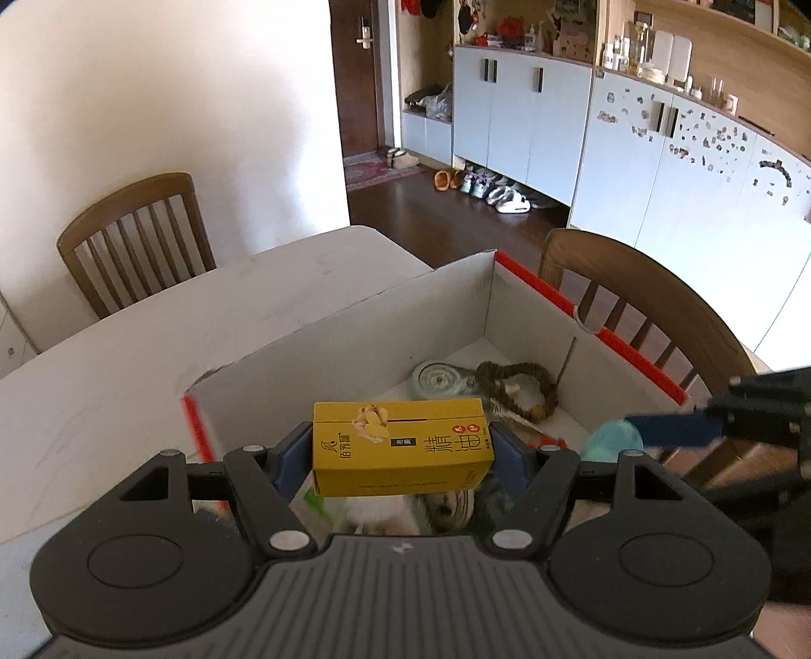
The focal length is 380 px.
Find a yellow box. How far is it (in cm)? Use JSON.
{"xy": [381, 447], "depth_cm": 13.5}
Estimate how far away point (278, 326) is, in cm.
42.2
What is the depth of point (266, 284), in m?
0.479
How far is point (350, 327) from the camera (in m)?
0.283
